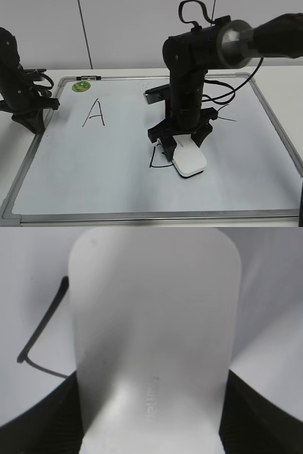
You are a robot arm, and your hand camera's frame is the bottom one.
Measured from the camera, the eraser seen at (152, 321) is 9.5 centimetres away.
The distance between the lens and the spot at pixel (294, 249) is 12.3 centimetres.
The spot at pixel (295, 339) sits 14.7 centimetres from the camera.
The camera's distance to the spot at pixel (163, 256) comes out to 8.7 centimetres.
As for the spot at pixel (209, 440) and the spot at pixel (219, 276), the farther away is the spot at pixel (209, 440).
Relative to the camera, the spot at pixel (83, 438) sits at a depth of 10.8 centimetres.
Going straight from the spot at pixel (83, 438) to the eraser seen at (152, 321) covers 5.9 centimetres.
